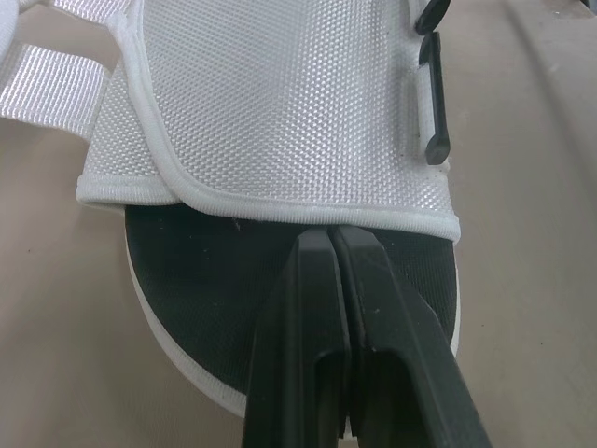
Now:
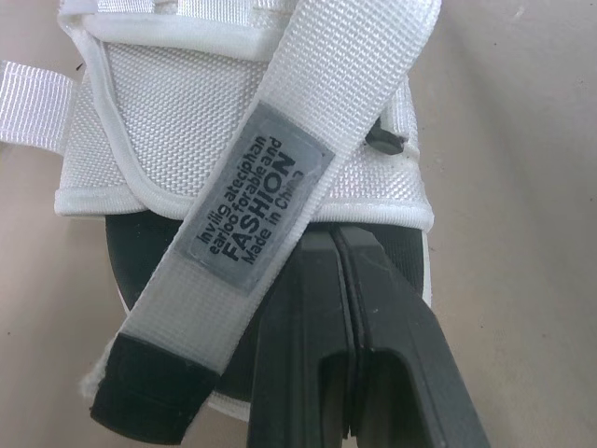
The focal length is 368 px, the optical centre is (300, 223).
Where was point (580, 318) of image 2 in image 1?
[577, 357]
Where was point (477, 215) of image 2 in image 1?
[490, 244]
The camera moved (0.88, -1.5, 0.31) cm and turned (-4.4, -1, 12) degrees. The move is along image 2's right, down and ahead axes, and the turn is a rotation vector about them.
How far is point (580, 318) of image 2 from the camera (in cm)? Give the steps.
Same point in image 1: (577, 357)
Lens distortion: small
Without the rotation = (577, 357) rotated by (4.4, 1, -12) degrees = (601, 267)
Shift in y = 267 - 318 = -51 px
Pixels from centre = 267 - 223 = 44 px
Depth = (focal length * move down - pixels from centre * move ahead) / shift = (368 * (-1.5) - 44 * 0.31) / (-51) = (-552 - 13.64) / (-51) = -565.64 / (-51) = 11.1 cm
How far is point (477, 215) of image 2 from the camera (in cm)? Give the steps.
Same point in image 1: (490, 244)
Lens distortion: small
Without the rotation = (490, 244) rotated by (4.4, 1, -12) degrees = (496, 175)
Shift in y = 175 - 215 = -40 px
Pixels from centre = 175 - 223 = -48 px
Depth = (focal length * move down - pixels from centre * move ahead) / shift = (368 * (-1.5) - (-48) * 0.31) / (-40) = (-552 - (-14.88)) / (-40) = -537.12 / (-40) = 13.4 cm
